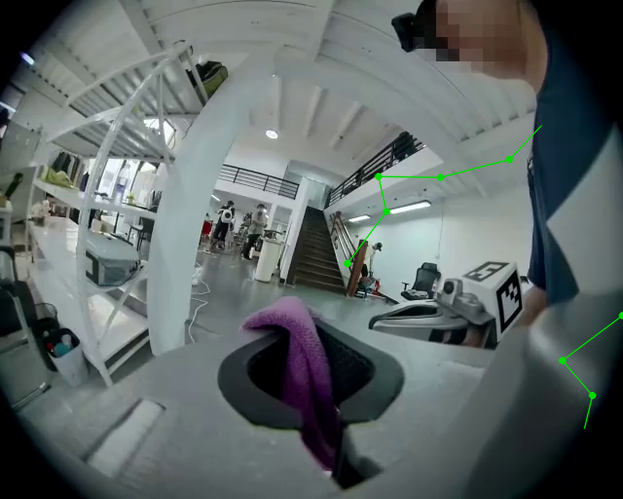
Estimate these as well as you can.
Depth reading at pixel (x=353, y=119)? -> Roughly 4.28 m.
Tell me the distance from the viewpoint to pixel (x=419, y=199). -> Roughly 2.96 m.
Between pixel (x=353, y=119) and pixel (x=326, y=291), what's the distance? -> Roughly 5.92 m.
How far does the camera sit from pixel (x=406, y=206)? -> Roughly 2.85 m.
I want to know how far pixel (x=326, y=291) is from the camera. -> Roughly 3.00 m.
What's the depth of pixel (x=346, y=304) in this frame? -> Roughly 2.44 m.
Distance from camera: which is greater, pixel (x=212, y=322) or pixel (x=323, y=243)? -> Pixel (x=323, y=243).
